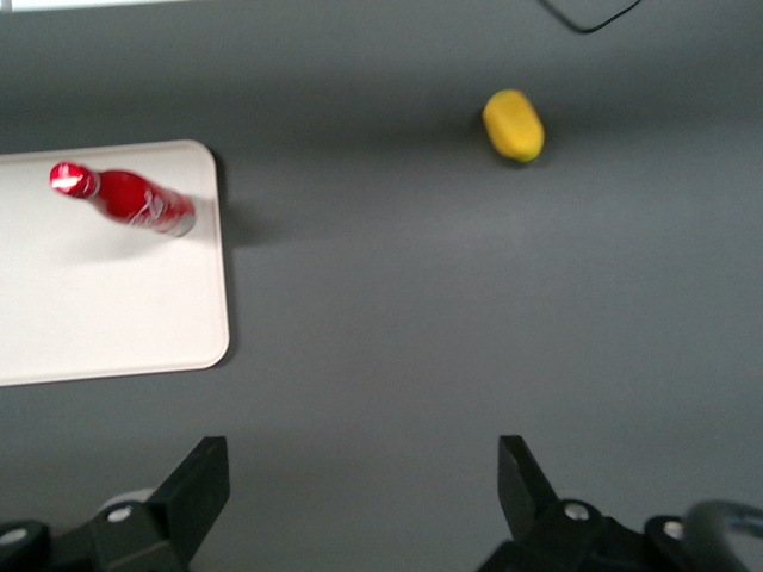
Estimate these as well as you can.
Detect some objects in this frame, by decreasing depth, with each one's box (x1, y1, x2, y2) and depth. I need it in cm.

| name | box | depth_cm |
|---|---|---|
| white tray | [0, 141, 229, 386] | 54.1 |
| red bottle | [50, 162, 196, 236] | 41.0 |

